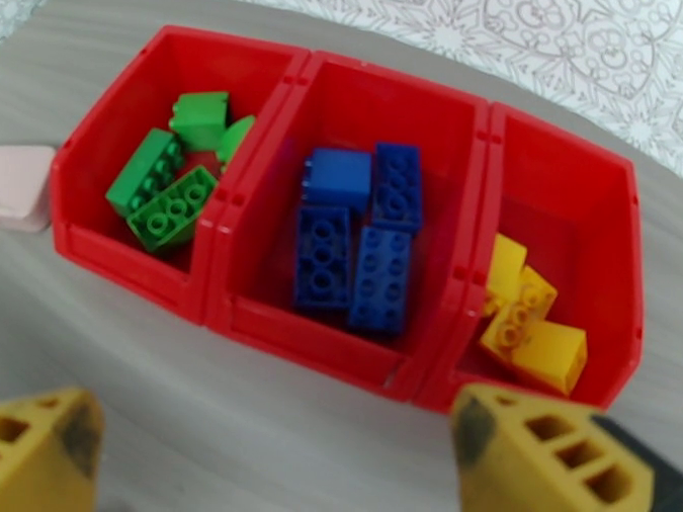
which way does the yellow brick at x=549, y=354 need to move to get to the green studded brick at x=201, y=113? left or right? Left.
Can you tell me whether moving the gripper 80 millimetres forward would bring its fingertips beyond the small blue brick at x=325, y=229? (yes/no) No.
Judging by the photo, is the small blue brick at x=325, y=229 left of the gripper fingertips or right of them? Right.
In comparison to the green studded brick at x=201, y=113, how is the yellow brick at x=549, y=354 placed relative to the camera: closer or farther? Closer.
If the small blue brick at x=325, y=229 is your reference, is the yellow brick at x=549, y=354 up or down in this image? Down.
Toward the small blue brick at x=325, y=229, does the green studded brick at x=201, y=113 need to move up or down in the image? Down.
